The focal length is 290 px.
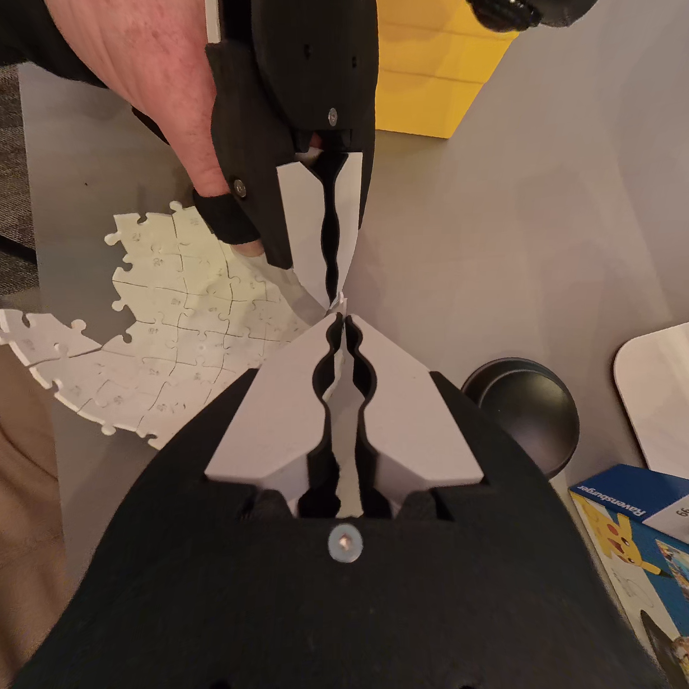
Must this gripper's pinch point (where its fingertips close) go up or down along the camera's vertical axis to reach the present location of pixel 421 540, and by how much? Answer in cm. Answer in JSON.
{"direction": "down", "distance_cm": 4.9}

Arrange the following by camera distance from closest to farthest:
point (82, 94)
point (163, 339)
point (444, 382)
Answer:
point (444, 382)
point (163, 339)
point (82, 94)

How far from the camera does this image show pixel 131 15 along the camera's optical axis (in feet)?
0.290

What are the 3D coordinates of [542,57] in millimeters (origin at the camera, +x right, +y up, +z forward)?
(175, 253, 256)

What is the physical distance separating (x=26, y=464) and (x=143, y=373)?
0.451 feet

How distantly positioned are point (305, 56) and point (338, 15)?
2.1 cm

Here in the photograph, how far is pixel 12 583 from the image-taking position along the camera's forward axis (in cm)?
18.8

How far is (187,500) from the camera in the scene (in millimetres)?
59

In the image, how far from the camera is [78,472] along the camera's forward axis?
0.635 feet

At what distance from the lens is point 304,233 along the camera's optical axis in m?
0.132

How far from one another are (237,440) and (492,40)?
0.243 m

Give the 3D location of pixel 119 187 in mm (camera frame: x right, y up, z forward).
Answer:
(-173, 121, 222)

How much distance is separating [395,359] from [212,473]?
0.211 feet

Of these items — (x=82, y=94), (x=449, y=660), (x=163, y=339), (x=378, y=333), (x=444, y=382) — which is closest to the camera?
(x=449, y=660)

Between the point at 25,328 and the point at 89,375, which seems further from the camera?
the point at 89,375

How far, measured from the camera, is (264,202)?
0.356ft

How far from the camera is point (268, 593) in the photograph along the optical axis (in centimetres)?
4.4

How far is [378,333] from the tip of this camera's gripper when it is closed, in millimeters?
40

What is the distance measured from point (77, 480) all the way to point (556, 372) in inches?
13.65

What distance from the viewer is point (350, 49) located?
0.113 meters

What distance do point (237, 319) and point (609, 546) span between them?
28.4cm

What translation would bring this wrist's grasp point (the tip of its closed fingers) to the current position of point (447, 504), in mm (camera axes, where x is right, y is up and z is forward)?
(21, -47, -93)

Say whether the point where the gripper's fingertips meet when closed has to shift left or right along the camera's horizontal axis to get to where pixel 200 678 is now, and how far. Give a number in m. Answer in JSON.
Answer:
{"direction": "left", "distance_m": 0.019}

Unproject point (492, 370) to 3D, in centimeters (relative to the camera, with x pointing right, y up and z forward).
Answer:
(10.7, -1.9, 21.0)

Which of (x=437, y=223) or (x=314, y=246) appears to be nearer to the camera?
(x=314, y=246)

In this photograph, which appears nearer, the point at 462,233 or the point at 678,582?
the point at 678,582

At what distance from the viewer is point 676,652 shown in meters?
0.168
